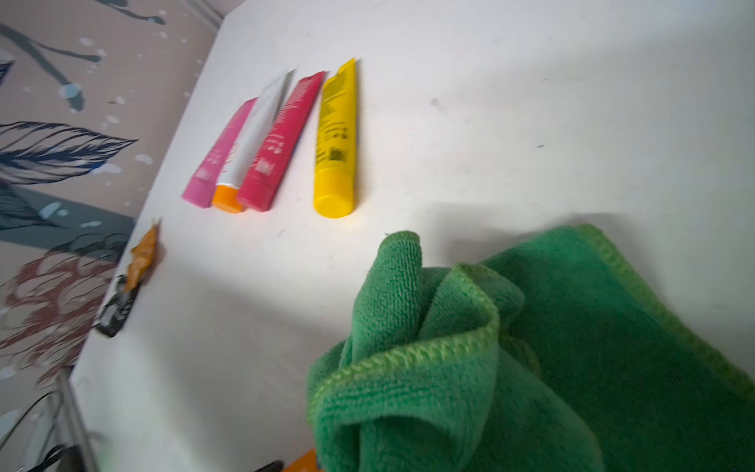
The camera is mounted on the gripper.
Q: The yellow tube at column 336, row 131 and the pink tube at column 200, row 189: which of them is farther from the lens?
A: the pink tube
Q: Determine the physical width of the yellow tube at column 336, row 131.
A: 29 millimetres
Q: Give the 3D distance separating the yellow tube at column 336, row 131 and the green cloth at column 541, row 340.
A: 173 millimetres
